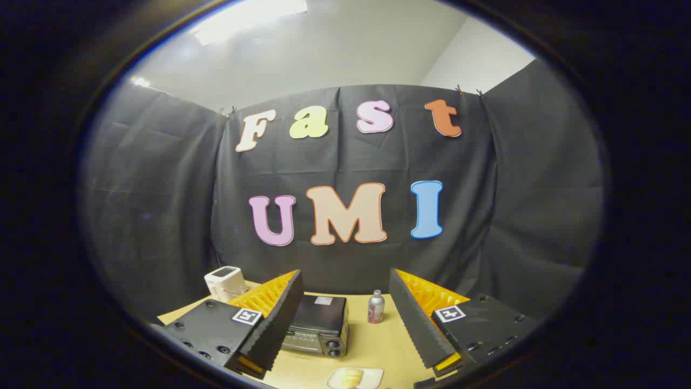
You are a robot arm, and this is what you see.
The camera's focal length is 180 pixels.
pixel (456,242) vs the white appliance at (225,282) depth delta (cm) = 15.2
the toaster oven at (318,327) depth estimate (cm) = 34.5
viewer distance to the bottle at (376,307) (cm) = 53.5
